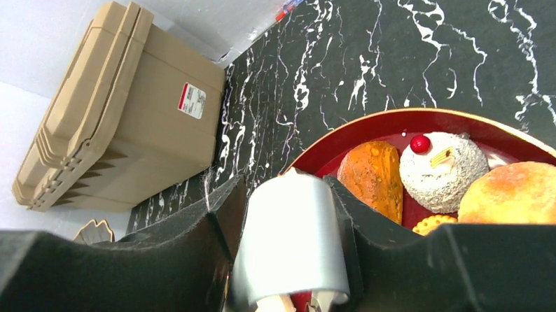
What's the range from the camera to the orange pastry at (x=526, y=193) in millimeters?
150

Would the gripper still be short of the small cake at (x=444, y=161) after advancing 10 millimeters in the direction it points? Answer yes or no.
yes

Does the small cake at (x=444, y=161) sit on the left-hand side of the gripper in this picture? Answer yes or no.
no

